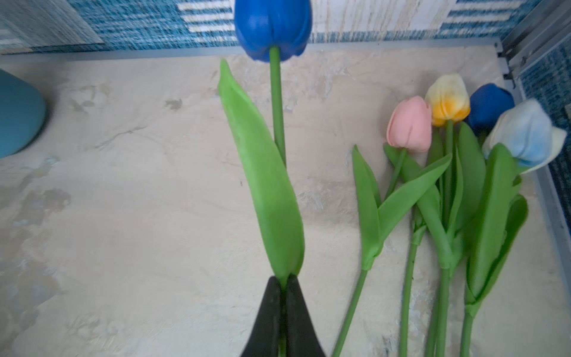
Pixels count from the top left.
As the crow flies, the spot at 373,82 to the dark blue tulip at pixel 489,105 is 103 mm.
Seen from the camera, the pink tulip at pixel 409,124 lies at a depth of 172 mm.
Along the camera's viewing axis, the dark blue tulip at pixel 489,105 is 172 mm out.
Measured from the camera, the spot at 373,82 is 228 mm away.
